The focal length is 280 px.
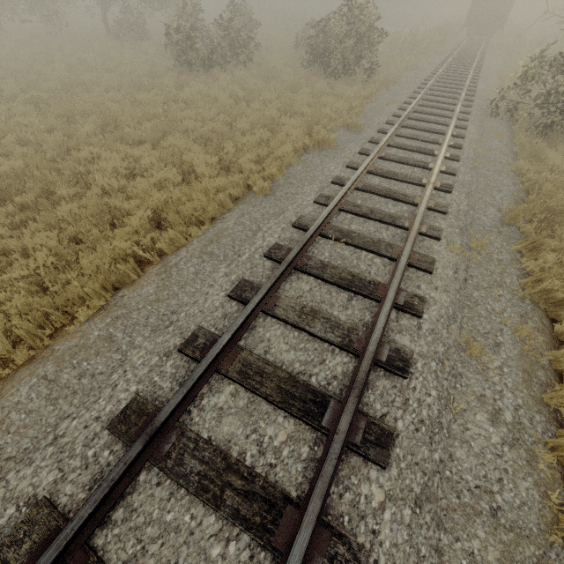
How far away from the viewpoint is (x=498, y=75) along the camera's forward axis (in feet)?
54.2

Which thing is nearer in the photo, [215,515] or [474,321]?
[215,515]

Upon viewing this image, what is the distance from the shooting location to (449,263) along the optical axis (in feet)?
15.4

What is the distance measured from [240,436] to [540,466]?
9.97 feet

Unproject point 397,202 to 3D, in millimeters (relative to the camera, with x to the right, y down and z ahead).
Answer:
(2459, -1692, 5984)

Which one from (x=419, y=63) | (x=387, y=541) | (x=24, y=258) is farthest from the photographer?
(x=419, y=63)

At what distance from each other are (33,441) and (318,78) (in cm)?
1789

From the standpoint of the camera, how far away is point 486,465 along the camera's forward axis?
9.16ft

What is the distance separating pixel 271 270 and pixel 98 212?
4033 millimetres

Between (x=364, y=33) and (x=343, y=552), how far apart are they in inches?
762

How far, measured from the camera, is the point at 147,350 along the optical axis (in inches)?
135

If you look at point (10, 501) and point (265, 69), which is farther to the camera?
point (265, 69)

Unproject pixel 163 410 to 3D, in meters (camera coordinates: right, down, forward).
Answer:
(-1.13, 1.22, 2.69)

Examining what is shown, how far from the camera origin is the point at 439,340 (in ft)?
12.0

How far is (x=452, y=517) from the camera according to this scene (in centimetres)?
251

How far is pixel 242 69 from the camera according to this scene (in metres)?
16.6

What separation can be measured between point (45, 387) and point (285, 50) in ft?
81.6

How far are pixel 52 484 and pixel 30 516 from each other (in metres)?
0.23

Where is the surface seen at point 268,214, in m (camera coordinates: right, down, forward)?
(-0.28, -1.38, 5.77)

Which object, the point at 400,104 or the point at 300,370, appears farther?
the point at 400,104

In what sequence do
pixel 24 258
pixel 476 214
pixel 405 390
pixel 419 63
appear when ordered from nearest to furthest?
pixel 405 390, pixel 24 258, pixel 476 214, pixel 419 63

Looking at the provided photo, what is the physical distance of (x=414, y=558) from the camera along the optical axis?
2254 mm

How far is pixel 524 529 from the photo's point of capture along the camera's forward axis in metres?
2.48
